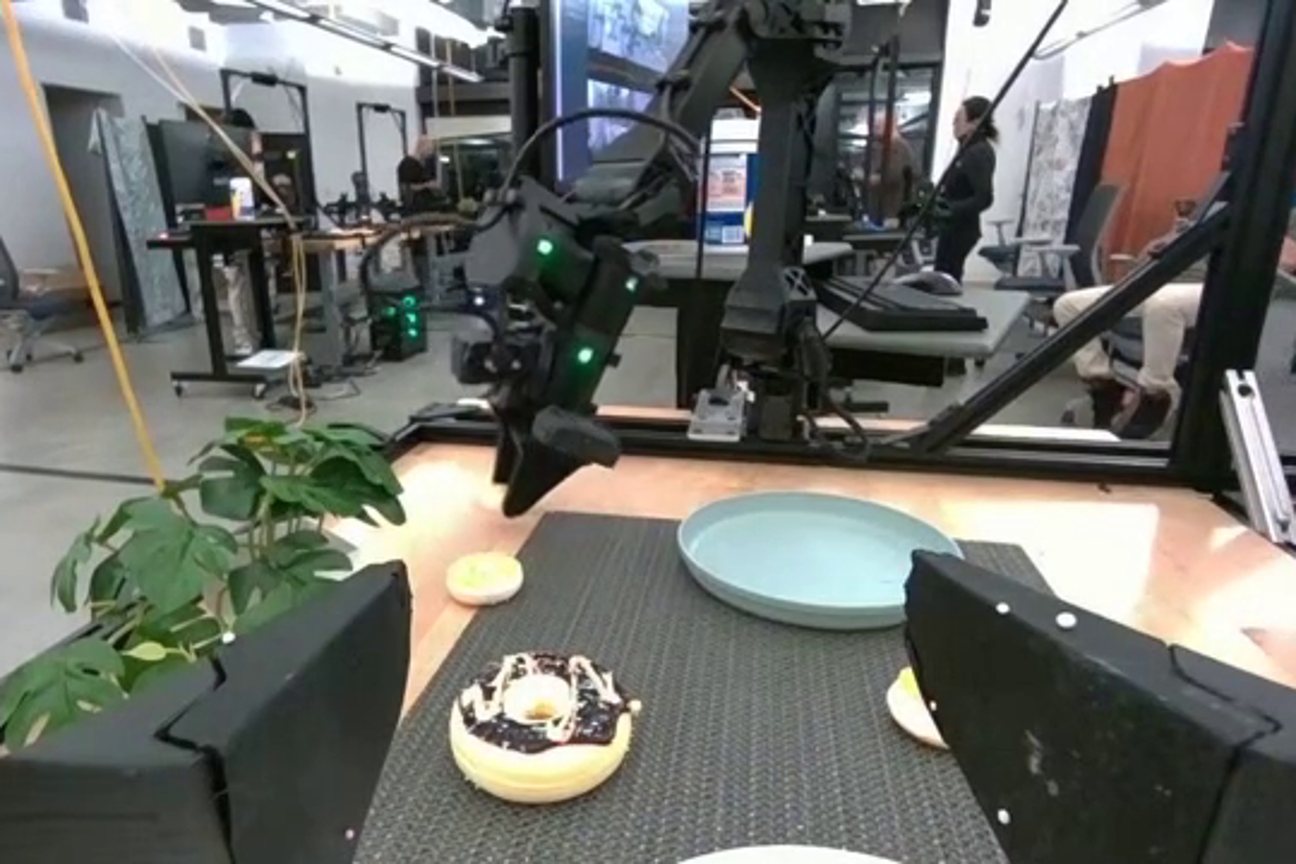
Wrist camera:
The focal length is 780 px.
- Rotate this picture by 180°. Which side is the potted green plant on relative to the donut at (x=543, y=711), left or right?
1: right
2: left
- 1
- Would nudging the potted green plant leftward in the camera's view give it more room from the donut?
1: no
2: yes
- 2
